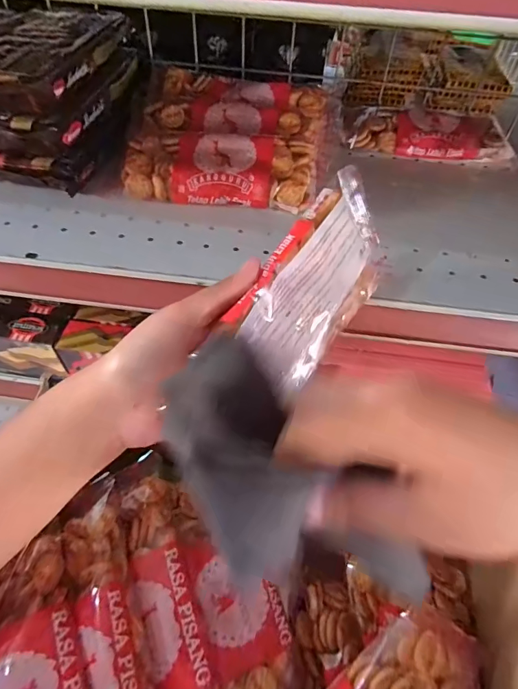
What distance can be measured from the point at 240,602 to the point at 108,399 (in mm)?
199

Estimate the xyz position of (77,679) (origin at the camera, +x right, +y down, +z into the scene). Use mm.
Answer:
(-104, 190, 253)

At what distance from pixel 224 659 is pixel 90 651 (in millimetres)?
96

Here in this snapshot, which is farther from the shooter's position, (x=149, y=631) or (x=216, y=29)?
(x=216, y=29)

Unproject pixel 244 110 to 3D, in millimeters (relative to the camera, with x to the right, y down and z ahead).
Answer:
(-15, -238, 392)

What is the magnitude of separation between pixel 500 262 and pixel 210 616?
13.84 inches

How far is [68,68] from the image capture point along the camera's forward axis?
1.098 feet

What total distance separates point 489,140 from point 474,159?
0.025m

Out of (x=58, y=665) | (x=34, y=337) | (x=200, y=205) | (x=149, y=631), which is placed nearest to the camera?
(x=58, y=665)

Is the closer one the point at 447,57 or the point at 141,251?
the point at 141,251

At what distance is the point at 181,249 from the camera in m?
0.331

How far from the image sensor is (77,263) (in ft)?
1.044

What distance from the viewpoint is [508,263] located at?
333mm

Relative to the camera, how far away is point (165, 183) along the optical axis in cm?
35.5

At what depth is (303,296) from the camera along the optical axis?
0.815 feet

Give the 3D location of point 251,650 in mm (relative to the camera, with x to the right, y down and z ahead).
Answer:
(-6, 215, 313)

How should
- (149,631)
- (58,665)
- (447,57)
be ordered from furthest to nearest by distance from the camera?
1. (447,57)
2. (149,631)
3. (58,665)

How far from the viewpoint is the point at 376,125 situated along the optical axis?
17.10 inches

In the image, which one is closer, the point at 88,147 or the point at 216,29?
the point at 88,147

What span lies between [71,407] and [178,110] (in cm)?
32.3

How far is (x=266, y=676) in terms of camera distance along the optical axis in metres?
0.303

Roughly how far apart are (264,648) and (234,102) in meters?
0.473

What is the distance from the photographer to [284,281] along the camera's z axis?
0.793ft
